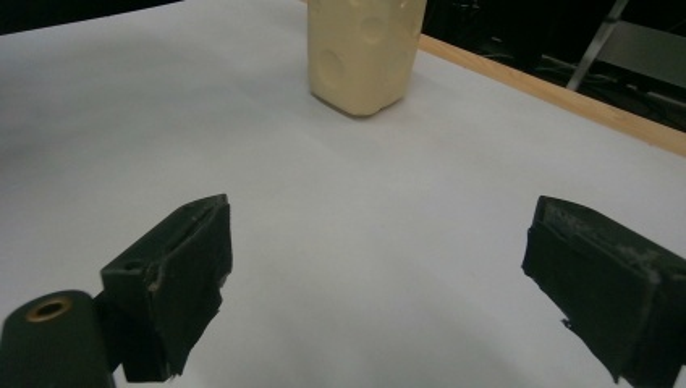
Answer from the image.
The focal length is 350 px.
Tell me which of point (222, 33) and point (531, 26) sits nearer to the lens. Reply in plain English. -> Point (222, 33) is nearer the lens.
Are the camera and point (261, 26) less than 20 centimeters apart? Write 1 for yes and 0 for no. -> 0
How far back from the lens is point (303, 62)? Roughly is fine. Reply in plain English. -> 40 centimeters, roughly.
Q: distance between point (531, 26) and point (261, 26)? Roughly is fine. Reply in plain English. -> About 154 centimeters.
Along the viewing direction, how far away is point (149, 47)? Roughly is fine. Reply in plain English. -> Maybe 41 centimeters.
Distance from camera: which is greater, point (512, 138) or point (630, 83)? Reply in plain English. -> Point (630, 83), by depth.
